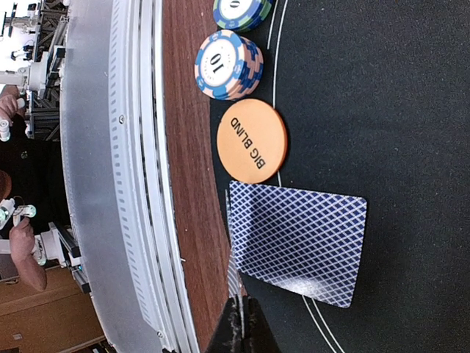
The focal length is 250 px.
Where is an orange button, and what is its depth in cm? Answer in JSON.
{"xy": [252, 135], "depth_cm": 13.8}
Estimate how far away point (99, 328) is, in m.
1.885
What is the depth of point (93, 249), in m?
0.434
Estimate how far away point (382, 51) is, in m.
0.088
